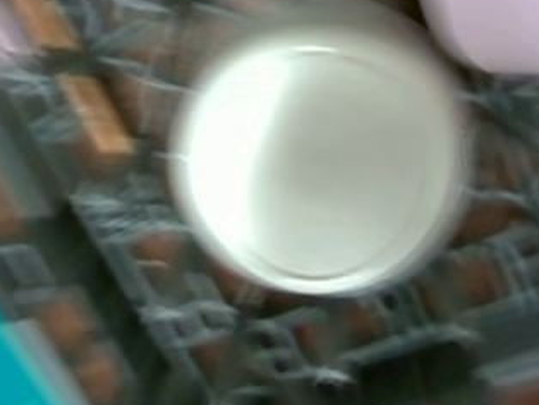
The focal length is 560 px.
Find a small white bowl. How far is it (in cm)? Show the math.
Position in the image: (320, 134)
Opposite edges: (291, 15), (344, 294)
Apparent span = sqrt((344 - 291)^2 + (294 - 15)^2) = 284 px
Physical span: about 9.9 cm
Distance from the camera = focal length * physical span / apparent span = 560 * 9.9 / 284 = 19.5 cm
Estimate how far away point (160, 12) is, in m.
0.27
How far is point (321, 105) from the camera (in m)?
0.18
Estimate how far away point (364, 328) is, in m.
0.30
